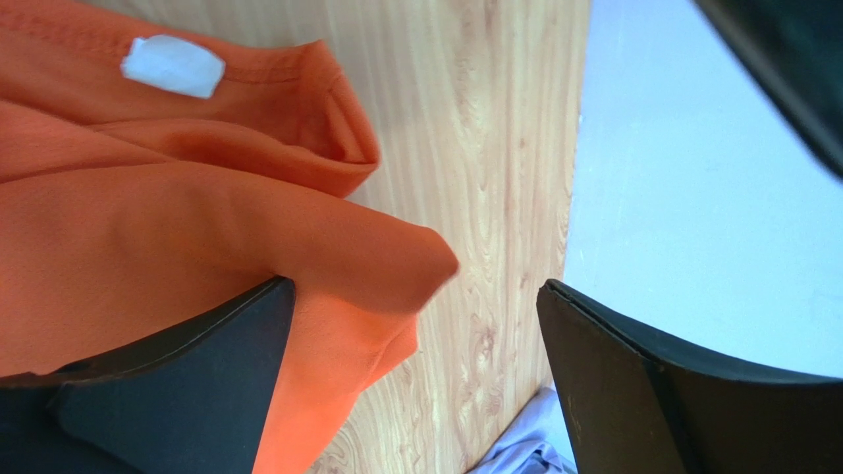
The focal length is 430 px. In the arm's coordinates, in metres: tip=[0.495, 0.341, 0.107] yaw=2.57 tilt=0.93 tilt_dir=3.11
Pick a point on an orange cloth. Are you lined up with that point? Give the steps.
Orange cloth: pixel (149, 218)
Going straight down, the gripper lands at: (411, 282)
Gap right in the image ≈ -0.059 m
Gap up in the image ≈ 0.029 m
Image right, in the arm's axes = (cos(yaw), sin(yaw)) = (cos(2.57), sin(2.57)) = (-0.841, 0.541)
Image up, in the arm's axes = (-sin(yaw), cos(yaw)) = (-0.541, -0.841)
Move = gap right × image right + gap up × image up = -0.059 × (-0.841, 0.541) + 0.029 × (-0.541, -0.841) = (0.034, -0.056) m
New position = tip + move = (0.495, 0.341) + (0.034, -0.056) = (0.529, 0.285) m
Distance to move = √(0.034² + (-0.056)²) = 0.066 m
Lined up (within 0.02 m)? 0.066 ≥ 0.02, so no
